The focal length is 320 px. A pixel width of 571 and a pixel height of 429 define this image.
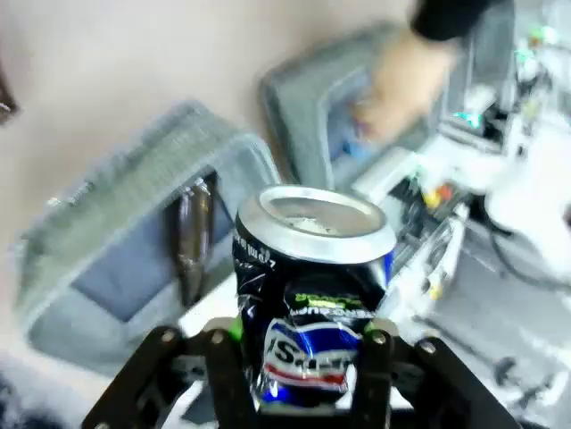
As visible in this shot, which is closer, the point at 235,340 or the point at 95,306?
the point at 235,340

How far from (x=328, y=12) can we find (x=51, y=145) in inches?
14.44

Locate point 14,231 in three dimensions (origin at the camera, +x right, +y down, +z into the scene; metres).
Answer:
(-0.283, 0.013, 0.253)

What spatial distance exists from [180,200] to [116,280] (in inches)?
5.46

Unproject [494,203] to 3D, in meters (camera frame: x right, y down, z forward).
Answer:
(0.545, -0.042, 0.722)

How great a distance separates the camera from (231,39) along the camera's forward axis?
0.314m

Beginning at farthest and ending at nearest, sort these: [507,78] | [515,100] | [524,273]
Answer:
[524,273] > [515,100] > [507,78]

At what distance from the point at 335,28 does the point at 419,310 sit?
1354mm

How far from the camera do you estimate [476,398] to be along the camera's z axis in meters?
0.074

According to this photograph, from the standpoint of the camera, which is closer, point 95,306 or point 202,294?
point 95,306

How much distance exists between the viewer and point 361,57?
0.343m

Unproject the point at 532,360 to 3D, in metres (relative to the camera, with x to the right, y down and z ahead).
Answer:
(2.124, 1.216, 2.007)

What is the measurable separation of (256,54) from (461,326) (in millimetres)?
2912

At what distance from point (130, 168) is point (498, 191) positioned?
0.833m

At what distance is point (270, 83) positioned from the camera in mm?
356

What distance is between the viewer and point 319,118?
0.311 meters

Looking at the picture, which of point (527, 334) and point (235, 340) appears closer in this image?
point (235, 340)

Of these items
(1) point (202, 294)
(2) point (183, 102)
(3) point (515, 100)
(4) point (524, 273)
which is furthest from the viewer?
(4) point (524, 273)

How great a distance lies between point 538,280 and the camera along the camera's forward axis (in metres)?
2.320

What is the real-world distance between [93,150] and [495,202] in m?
0.861

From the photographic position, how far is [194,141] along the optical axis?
27.0 centimetres

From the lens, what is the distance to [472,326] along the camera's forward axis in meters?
2.442

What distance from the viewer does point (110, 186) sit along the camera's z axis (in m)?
0.276
